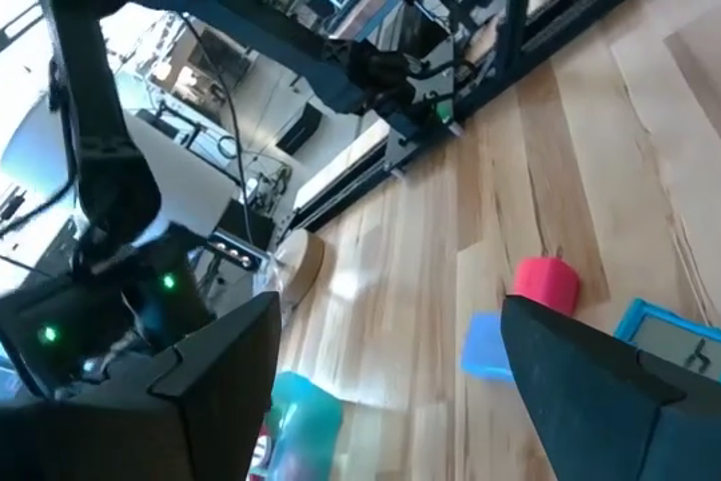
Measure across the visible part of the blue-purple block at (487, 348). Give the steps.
Real span: about 4.9 cm
Endpoints: (487, 311), (487, 380)
Apparent span = 380 - 311 = 69 px
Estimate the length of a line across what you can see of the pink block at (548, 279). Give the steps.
Real span: about 4.5 cm
Endpoints: (516, 266), (579, 291)
Apparent span = sqrt((579 - 516)^2 + (291 - 266)^2) = 68 px
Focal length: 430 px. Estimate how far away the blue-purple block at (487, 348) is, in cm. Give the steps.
Depth = focal length * real span / apparent span = 430 * 4.9 / 69 = 30.5 cm
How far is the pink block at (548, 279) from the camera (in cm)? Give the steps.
Depth = focal length * real span / apparent span = 430 * 4.5 / 68 = 28.5 cm
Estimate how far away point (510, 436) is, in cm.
29.1
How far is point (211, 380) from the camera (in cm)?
6.6
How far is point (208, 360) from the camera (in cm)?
7.0
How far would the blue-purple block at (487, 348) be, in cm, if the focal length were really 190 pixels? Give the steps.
Depth = focal length * real span / apparent span = 190 * 4.9 / 69 = 13.5 cm
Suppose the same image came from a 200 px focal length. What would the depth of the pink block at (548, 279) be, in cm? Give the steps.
Depth = focal length * real span / apparent span = 200 * 4.5 / 68 = 13.2 cm
